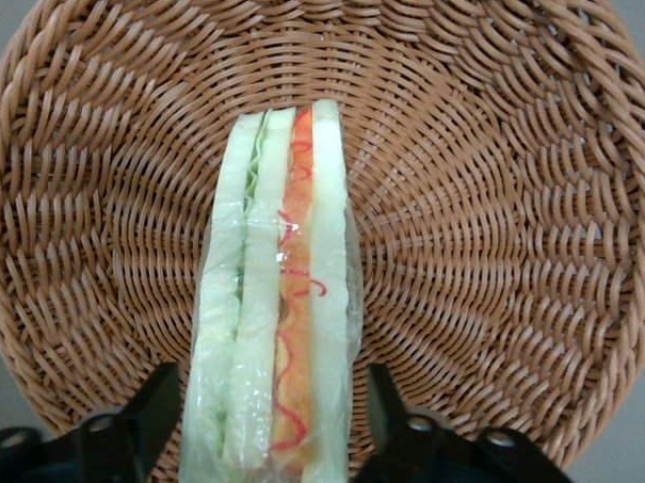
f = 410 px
Query: The basket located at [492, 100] is how far from the camera in inches? No need to be exact. Reply in plain English.
Result: Maybe 7 inches.
Query: Please state the horizontal and vertical adjustment that aligns the gripper's axis with the basket. Give it in inches. No need to be exact. Reply in plain English.
Result: That's 4 inches to the right and 4 inches up.
